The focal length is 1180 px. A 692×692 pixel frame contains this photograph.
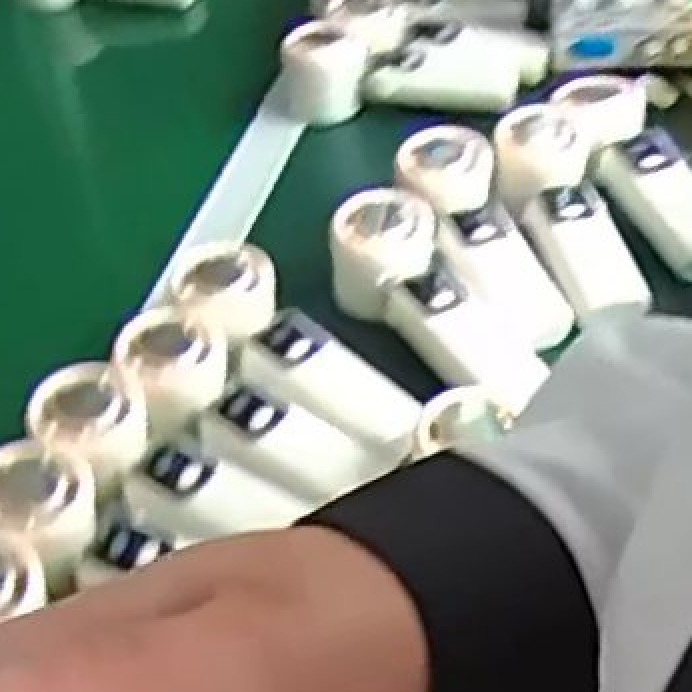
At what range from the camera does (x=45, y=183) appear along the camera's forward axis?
128.1 centimetres

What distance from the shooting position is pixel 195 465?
0.57 m

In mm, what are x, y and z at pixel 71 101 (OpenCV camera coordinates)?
(-295, -262, 1270)

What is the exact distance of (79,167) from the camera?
1.28 metres

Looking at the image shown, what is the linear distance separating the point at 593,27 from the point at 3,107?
647 millimetres

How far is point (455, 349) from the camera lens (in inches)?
25.43

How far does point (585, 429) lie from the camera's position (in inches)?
11.10

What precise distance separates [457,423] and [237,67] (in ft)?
2.17

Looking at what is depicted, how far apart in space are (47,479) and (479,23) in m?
0.55

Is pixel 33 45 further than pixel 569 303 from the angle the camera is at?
Yes

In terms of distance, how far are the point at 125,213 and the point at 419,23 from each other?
0.52 meters

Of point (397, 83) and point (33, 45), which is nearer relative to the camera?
point (397, 83)

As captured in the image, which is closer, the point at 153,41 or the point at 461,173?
the point at 461,173

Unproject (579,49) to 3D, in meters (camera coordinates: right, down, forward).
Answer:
(0.172, -0.219, 0.895)

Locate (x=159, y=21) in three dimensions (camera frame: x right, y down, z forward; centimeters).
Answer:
(-16.8, -29.0, 106.9)

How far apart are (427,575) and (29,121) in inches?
43.67

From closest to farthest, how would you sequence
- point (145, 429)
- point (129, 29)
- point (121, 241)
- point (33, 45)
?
point (145, 429), point (129, 29), point (33, 45), point (121, 241)

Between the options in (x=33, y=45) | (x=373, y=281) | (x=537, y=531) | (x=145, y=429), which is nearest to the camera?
(x=537, y=531)

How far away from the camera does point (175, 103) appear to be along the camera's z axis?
1175 mm

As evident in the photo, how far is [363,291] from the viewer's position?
26.65 inches

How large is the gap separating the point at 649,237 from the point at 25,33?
0.74 meters

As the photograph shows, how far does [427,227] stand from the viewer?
0.69 metres

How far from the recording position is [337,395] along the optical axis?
606 millimetres
